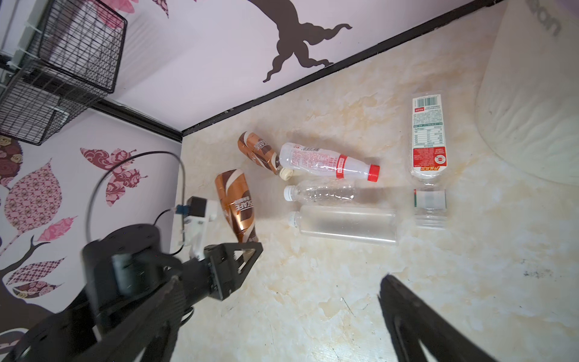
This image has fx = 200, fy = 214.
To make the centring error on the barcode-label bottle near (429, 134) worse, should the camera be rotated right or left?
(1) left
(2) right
(1) left

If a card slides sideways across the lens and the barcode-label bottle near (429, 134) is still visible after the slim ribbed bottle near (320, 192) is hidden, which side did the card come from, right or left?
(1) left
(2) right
(1) left

